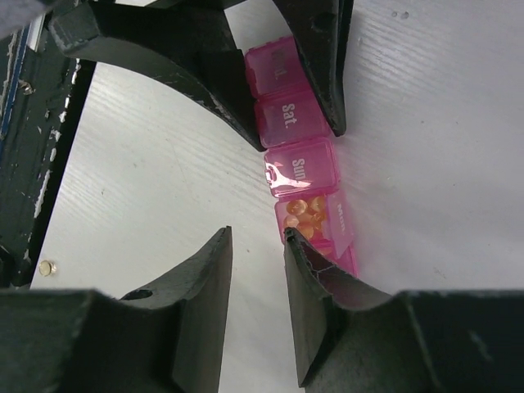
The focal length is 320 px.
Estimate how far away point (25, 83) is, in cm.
26.6
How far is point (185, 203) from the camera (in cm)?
22.9
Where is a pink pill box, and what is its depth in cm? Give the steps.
Position in the image: (273, 69)
Edges: (265, 44), (281, 90)
Apparent size = sqrt((281 - 265)^2 + (90 - 44)^2) = 49 px
Actual size ≈ 2.7 cm
Depth = focal length * actual size / apparent size = 320 * 2.7 / 49 = 17.6 cm
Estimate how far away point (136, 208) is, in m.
0.245
